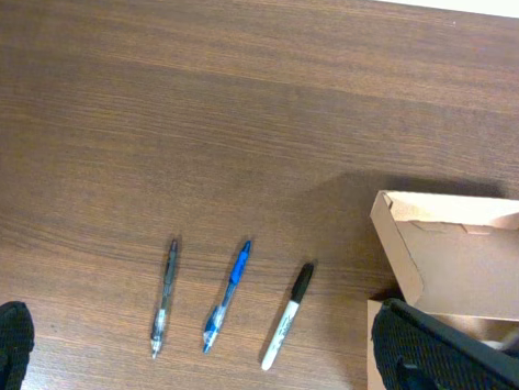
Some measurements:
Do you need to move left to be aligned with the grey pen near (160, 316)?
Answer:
Yep.
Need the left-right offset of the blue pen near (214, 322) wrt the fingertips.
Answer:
Right: 9 millimetres.
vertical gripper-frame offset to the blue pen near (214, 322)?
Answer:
Down: 259 millimetres.
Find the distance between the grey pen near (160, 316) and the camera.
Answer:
435 millimetres.
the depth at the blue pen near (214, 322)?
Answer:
431 millimetres.
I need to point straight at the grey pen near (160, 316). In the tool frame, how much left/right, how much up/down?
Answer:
Left: 57 millimetres, then down: 255 millimetres.
